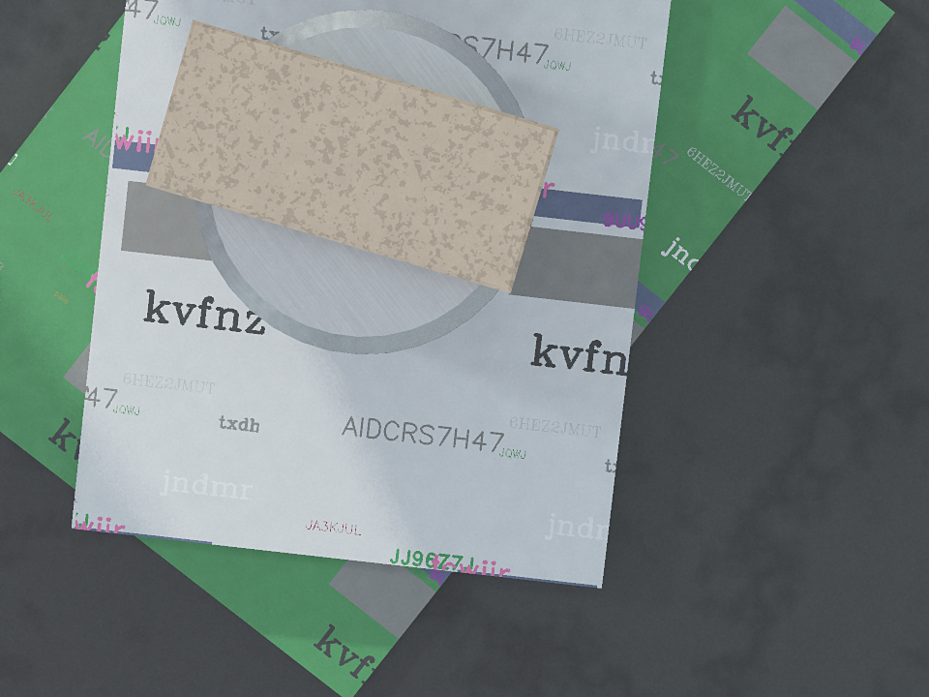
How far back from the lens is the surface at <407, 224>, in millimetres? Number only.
465
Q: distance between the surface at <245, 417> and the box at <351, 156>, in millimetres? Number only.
160
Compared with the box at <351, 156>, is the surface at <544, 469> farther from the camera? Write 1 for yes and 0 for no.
1
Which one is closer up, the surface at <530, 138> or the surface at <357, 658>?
surface at <530, 138>
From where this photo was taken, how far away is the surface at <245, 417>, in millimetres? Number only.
610
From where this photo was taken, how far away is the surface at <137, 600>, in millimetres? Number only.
636
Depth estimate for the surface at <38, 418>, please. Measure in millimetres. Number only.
623
